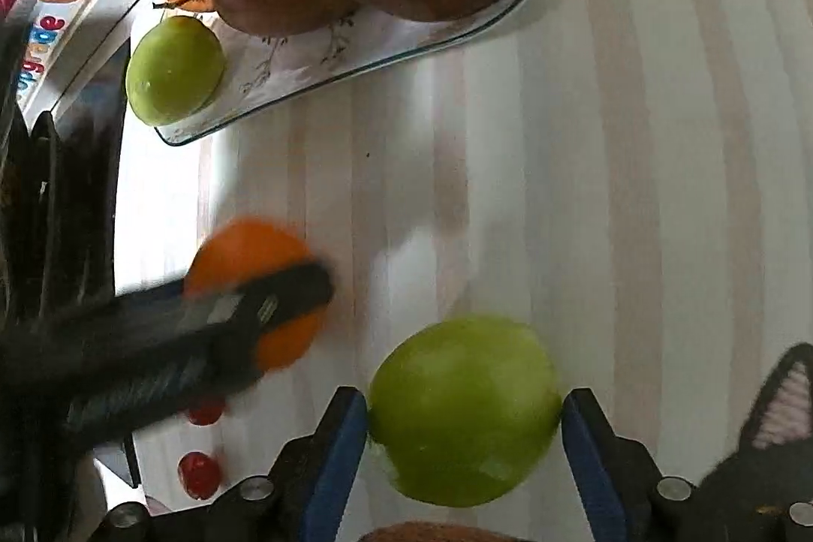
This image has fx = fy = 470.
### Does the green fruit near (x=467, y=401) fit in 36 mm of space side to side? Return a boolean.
false

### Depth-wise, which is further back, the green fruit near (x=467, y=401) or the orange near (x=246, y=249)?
the orange

